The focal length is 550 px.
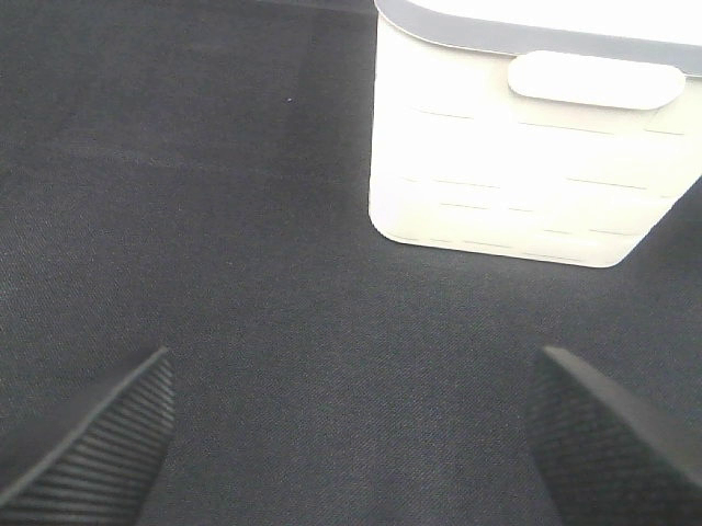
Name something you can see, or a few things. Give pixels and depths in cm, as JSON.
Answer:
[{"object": "black mat", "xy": [221, 219], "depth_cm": 45.8}]

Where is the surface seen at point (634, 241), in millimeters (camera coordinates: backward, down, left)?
(-422, -2, -216)

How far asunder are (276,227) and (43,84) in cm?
29.4

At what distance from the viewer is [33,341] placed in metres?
0.379

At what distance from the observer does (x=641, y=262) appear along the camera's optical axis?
0.467m

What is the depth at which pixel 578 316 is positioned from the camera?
42.7 centimetres

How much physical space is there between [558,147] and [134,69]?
43.8cm

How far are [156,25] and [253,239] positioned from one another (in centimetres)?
33.2

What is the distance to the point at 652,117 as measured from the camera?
0.319 meters

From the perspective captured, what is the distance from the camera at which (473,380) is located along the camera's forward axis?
1.264 feet

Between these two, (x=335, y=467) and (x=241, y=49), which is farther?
(x=241, y=49)

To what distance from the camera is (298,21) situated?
656mm

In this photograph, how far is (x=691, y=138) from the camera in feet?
1.084

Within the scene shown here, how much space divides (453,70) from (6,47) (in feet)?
1.675

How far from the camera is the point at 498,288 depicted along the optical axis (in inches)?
17.21

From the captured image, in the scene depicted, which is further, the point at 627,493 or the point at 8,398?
the point at 8,398

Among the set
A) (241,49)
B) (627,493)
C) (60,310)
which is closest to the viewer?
(627,493)

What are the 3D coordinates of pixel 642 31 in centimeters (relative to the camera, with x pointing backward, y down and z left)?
(-28.6, -11.0, -15.0)
